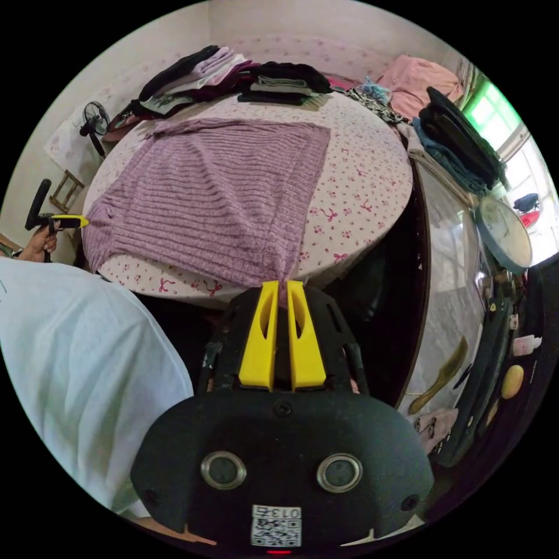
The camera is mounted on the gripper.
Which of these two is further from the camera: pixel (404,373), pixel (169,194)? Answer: pixel (169,194)
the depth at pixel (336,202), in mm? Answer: 295
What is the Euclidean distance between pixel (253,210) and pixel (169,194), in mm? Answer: 210
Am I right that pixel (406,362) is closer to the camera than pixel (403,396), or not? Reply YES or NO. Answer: NO
